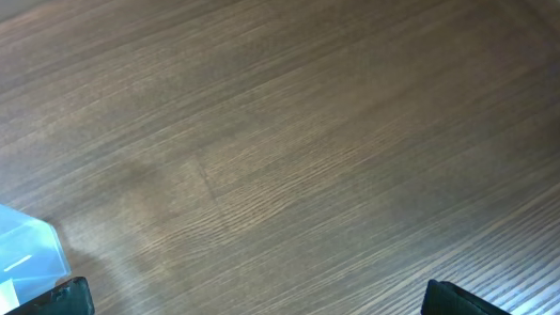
What's the range from the camera to the surface at (538, 184) (cm)? No need to be exact. Digits only.
=> 37
How far is the surface at (75, 10) from me, looking through this camera (cm)? No need to be exact. Digits only.
=> 45
What depth would a depth sensor at the camera report for the surface at (247, 306) (cm)? No need to be exact. Digits only.
=> 33
If I drew a straight line from the surface at (239, 119) to the surface at (265, 245), how long would it be (cm)? No need to be exact. Digits only.
=> 14
Looking at this photo, what's the depth of the surface at (239, 119) (cm)? No need to be exact. Digits only.
=> 40
Estimate depth: the surface at (475, 95). Report lengths in cm. No need to be exact. Digits only.
=> 40
Say whether the surface at (261, 179) is located less than 80 centimetres from the camera that shot this. Yes or no?
=> Yes
What's the z-distance of the surface at (265, 245) from the camera (cm)? No need to be exact. Digits only.
=> 35
